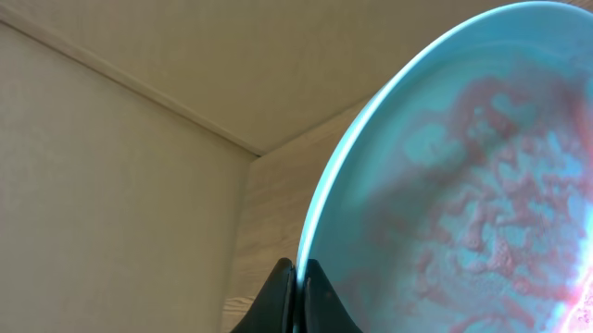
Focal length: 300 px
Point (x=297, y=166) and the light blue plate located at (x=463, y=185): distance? About 58 cm.
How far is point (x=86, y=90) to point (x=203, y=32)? About 33 cm.
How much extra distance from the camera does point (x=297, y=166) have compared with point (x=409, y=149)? About 60 cm.
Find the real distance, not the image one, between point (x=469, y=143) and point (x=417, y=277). About 6 cm.
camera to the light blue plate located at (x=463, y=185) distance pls About 13 cm.
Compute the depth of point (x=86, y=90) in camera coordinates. About 66 cm.
